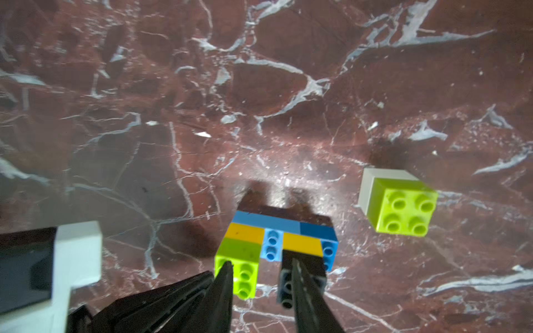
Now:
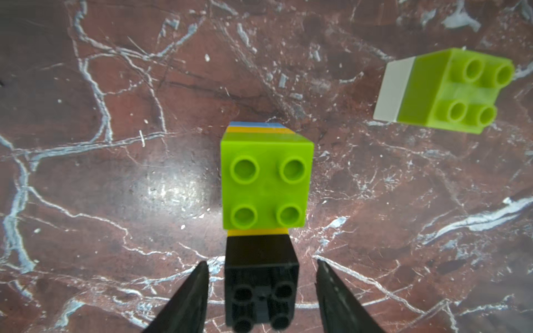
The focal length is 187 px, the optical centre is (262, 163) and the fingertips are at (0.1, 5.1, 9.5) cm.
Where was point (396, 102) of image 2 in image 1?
[366, 202]
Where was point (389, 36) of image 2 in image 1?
[363, 151]
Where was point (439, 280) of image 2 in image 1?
[448, 328]
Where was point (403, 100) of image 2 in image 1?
[369, 204]
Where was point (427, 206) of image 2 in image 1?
[421, 265]
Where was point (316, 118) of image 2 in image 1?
[313, 203]
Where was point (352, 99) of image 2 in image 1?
[339, 191]
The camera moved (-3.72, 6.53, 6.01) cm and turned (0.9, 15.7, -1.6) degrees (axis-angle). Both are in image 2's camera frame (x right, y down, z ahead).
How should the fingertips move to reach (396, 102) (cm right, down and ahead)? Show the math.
Match in image 1: (366, 202)
Lens distortion: small, but non-square pixels can throw off triangulation
Depth ~ 10.6 cm
Right of the camera ~ 7.6 cm
Down from the camera ~ -3.2 cm
Offset = (right, down, depth) - fingertips = (7.6, -3.2, 10.6) - (0.1, 5.1, 9.5) = (7.5, -8.3, 1.1) cm
Would the fingertips close on that exact spot? no
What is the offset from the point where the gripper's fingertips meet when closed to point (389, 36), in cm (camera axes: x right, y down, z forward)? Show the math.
Match in image 1: (363, 151)
Lens distortion: small
Corrected for the turn = (363, 151) rotated by (-0.9, -15.7, 1.6) degrees = (304, 157)
Shift in y = 157 - 36 = 121 px
Pixels from centre = 157 - 163 = -6 px
Depth = (focal length * move down - pixels from centre * move ahead) / shift = (187 * 6.53 - (-6) * 6.01) / 121 = (1221.11 - (-36.06)) / 121 = 1257.17 / 121 = 10.4 cm
Right of the camera ~ 7.1 cm
Down from the camera ~ -6.6 cm
Offset = (right, down, depth) - fingertips = (7.1, -6.6, 10.4) - (0.1, 5.1, 9.5) = (7.0, -11.7, 0.9) cm
Would the fingertips close on that exact spot? no
